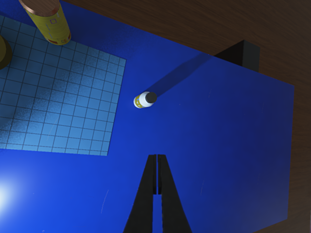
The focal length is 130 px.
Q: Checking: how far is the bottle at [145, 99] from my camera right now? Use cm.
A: That's 35.6 cm.
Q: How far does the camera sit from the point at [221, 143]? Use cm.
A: The point at [221, 143] sits about 61.3 cm away.
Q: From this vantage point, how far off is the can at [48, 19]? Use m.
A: About 0.268 m.
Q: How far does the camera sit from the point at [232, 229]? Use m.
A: Approximately 0.645 m.
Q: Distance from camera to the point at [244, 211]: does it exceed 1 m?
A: No.
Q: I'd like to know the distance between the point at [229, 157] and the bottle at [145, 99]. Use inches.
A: Somewhere around 21.0 in.
